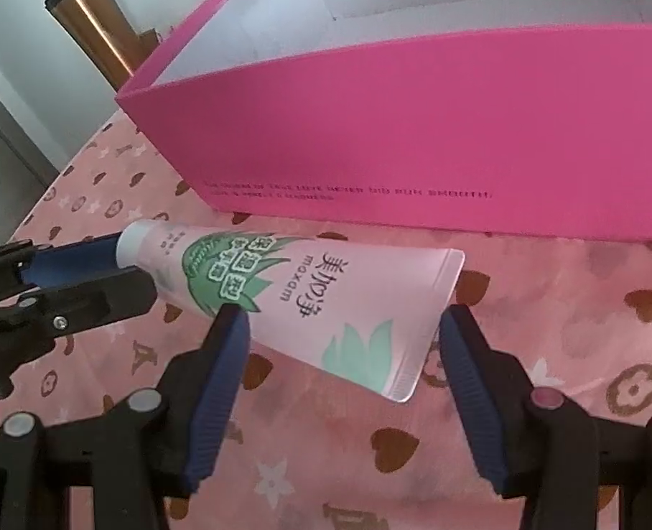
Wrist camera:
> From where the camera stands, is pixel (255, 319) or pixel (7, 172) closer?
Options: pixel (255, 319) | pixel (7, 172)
pixel (255, 319)
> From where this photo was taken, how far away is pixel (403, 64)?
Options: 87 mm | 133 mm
133 mm
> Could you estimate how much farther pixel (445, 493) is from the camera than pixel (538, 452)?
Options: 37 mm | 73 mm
73 mm
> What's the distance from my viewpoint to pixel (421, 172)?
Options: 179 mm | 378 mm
179 mm
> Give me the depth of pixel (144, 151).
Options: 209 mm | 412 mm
412 mm
